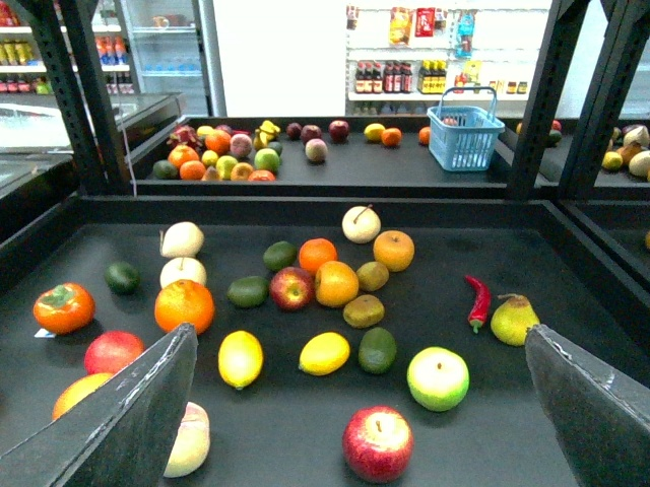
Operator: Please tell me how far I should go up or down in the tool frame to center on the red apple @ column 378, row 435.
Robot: 34.0 centimetres down.
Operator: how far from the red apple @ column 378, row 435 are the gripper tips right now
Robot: Approx. 40.3 centimetres.
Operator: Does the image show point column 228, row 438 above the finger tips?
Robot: No.
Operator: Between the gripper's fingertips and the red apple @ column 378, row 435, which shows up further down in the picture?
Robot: The red apple @ column 378, row 435.
